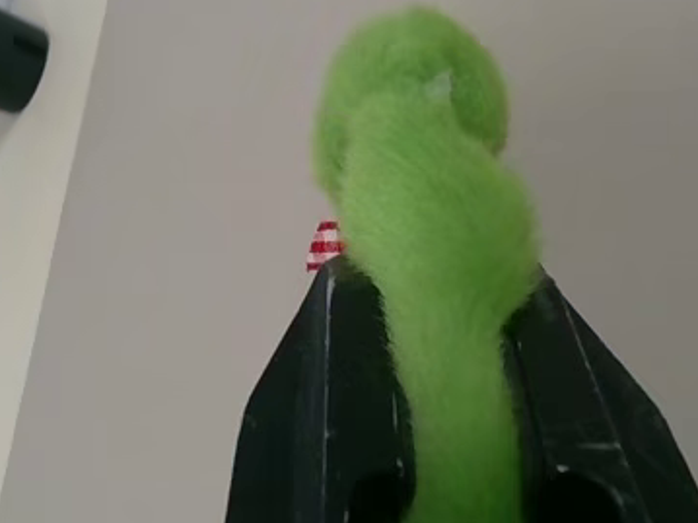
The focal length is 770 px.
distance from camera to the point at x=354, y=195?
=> 0.076 metres
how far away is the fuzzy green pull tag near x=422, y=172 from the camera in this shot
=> 0.074 metres
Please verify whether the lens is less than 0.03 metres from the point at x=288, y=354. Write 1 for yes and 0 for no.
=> 0
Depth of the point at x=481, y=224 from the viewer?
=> 0.072 metres
